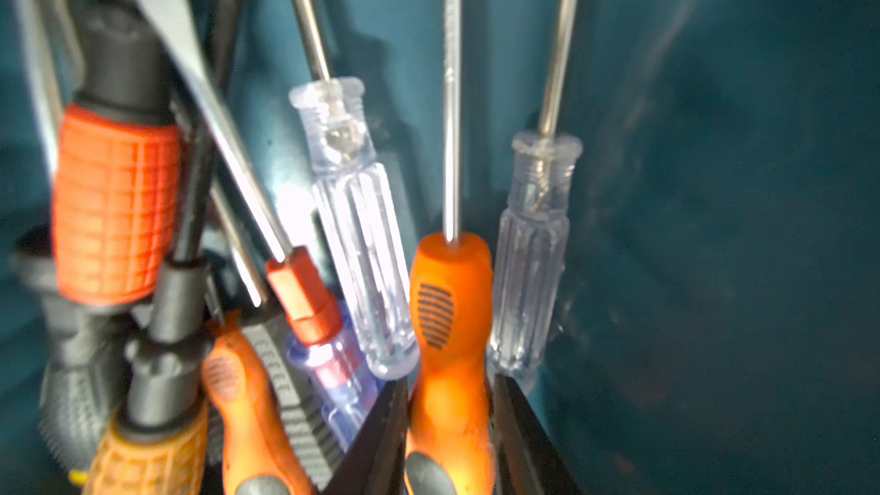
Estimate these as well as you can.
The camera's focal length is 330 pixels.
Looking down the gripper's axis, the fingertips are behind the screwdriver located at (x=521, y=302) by 1.0 centimetres.
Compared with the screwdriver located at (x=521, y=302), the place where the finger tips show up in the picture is lower.
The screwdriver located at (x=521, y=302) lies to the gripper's right.
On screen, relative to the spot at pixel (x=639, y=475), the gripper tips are higher.
